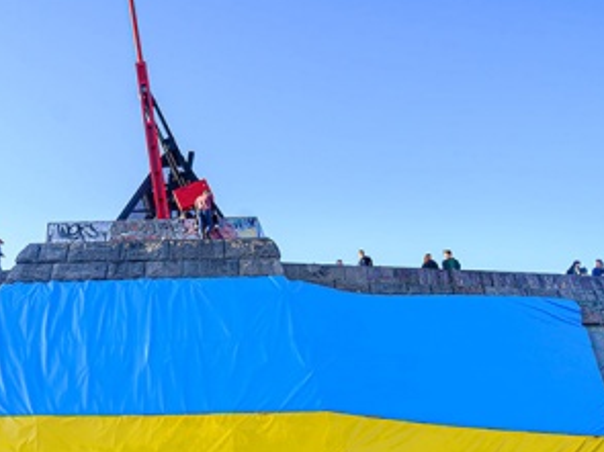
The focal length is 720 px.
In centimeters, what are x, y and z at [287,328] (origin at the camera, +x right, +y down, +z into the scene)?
(-29, 195, 1349)

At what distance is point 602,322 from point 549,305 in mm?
1153

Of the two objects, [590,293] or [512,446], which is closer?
[512,446]

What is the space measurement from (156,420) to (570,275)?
9.45 metres

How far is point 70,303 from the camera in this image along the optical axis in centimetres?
1347

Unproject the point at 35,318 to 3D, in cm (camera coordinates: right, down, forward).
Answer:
(-509, 176, 1316)

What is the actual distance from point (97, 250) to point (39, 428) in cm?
397

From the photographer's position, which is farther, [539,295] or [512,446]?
[539,295]

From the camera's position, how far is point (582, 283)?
52.7ft

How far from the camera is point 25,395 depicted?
478 inches

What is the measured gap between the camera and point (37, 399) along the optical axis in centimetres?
1213

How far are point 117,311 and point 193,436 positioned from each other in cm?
298

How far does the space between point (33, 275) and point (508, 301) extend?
9717 millimetres

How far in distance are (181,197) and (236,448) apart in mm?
9854

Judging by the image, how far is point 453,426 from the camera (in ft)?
42.6

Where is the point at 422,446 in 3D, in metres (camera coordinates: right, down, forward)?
(2.08, 3.87, 12.54)

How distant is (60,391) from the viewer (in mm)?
12323

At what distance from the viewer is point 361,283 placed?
15068 mm

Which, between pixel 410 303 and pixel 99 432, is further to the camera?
pixel 410 303

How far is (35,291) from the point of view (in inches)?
534

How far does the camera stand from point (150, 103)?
21333 mm
